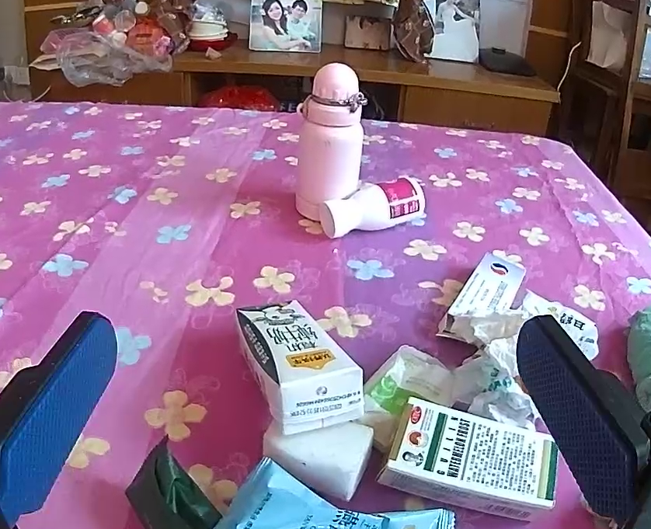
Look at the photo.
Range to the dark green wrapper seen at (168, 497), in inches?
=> Roughly 8.6 in from the viewpoint.
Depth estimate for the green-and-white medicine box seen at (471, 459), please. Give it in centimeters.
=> Maybe 25.1 cm.
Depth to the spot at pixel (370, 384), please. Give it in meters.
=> Roughly 0.316 m from the viewpoint.
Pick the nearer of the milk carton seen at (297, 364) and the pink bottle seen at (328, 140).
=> I'd say the milk carton.
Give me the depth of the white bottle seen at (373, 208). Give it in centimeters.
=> Roughly 49.4 cm.
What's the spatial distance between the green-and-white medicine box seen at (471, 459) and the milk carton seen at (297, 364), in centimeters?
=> 11.5 cm
